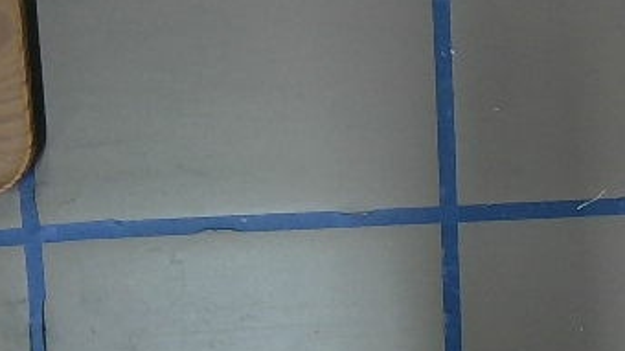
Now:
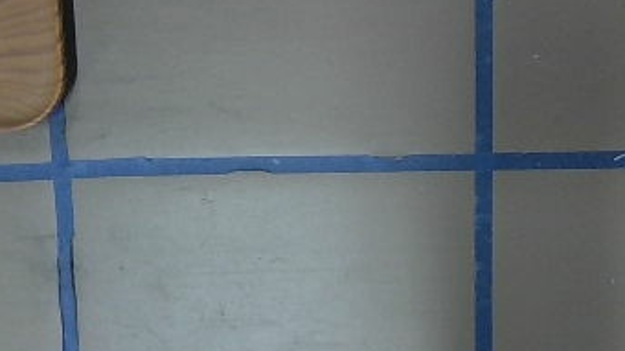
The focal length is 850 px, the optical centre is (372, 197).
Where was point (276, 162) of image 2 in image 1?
[244, 221]
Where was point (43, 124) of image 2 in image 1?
[13, 190]
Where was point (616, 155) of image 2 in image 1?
[579, 204]
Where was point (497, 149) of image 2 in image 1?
[461, 202]
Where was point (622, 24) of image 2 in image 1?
[579, 77]
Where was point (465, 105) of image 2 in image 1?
[429, 160]
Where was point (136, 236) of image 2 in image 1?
[107, 298]
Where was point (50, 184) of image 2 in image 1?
[21, 249]
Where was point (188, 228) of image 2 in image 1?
[158, 289]
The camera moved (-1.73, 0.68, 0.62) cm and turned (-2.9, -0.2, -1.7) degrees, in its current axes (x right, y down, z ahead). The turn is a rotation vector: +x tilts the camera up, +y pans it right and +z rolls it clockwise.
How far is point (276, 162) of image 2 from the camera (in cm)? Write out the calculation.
Same point in image 1: (244, 221)
Lens distortion: small
Corrected for the turn = (244, 221) rotated by (2.9, 0.2, 1.7) degrees = (247, 174)
Parallax in x = 247 - 276 = -29 px
Pixels from centre = 247 - 372 = -125 px
Depth = (focal length × move right - pixels from centre × move ahead) / parallax = (850 × (-1.73) - (-125) × 0.62) / (-29) = (-1470.5 - (-77.5)) / (-29) = -1393 / (-29) = 48.0 cm
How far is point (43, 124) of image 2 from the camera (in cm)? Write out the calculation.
Same point in image 1: (13, 190)
Lens distortion: small
Corrected for the turn = (13, 190) rotated by (2.9, 0.2, 1.7) degrees = (17, 136)
Parallax in x = 17 - 43 = -26 px
Pixels from centre = 17 - 372 = -355 px
Depth = (focal length × move right - pixels from centre × move ahead) / parallax = (850 × (-1.73) - (-355) × 0.62) / (-26) = (-1470.5 - (-220.1)) / (-26) = -1250.4 / (-26) = 48.1 cm
